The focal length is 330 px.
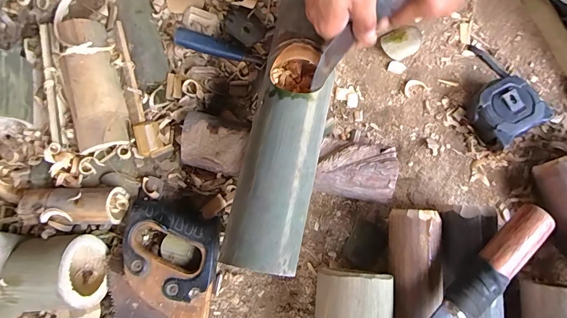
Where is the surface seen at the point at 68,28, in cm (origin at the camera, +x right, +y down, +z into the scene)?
(-30.0, -18.3, 46.4)

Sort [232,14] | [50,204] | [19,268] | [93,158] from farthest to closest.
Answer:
[232,14] > [93,158] > [50,204] > [19,268]

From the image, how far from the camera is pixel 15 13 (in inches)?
19.92

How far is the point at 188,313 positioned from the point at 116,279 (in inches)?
3.88

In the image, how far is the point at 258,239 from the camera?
1.007 ft

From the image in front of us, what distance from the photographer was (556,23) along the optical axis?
0.450 metres

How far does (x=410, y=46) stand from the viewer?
18.81 inches

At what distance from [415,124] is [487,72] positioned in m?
0.135

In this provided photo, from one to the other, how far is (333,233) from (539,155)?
0.295m

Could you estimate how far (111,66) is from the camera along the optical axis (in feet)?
1.520

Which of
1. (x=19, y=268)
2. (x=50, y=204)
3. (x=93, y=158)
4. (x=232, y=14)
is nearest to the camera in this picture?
(x=19, y=268)

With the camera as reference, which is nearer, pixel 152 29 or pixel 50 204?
pixel 50 204

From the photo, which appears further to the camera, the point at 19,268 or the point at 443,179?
the point at 443,179

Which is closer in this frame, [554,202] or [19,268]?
[19,268]

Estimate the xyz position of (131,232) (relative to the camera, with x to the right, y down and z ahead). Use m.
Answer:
(-0.181, 0.087, 0.396)

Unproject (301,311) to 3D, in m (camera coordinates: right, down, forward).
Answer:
(0.022, 0.188, 0.410)

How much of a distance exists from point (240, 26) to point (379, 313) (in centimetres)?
41.4

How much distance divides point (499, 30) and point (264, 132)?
1.320 ft

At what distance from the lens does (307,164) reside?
34.1 centimetres

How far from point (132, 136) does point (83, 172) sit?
7.3 cm

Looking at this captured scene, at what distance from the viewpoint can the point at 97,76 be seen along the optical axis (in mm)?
446

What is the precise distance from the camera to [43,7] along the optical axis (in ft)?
1.651

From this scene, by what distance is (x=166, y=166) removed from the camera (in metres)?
0.434
